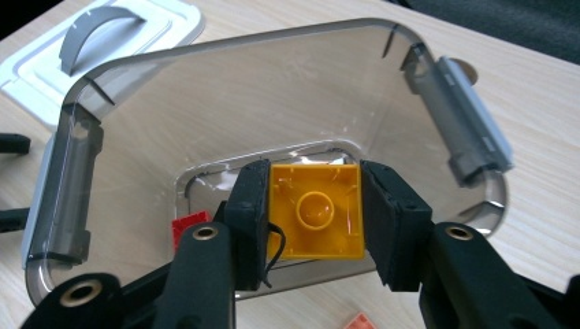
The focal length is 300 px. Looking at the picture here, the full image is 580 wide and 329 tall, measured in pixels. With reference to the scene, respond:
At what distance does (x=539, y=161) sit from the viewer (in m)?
0.297

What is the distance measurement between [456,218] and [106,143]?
0.752 ft

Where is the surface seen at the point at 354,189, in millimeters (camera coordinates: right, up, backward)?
(24, -9, -107)

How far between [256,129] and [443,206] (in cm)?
17.8

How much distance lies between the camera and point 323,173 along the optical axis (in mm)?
107

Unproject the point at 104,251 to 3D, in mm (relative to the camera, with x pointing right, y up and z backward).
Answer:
(-116, -55, -186)

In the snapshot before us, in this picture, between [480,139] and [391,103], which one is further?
[391,103]

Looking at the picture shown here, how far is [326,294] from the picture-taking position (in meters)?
0.247

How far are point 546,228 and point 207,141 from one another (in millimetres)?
324

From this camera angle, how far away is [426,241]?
7.5 centimetres

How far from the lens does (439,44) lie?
1.241ft

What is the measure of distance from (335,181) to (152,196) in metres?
0.225

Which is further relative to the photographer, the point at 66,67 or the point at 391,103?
the point at 66,67

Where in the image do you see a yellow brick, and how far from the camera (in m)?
(315, 209), 0.105 m

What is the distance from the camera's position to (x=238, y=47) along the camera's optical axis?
212 millimetres

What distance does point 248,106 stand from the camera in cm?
26.4

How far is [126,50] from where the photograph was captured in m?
0.381

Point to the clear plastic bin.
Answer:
[439, 96]

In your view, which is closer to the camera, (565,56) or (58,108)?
(58,108)
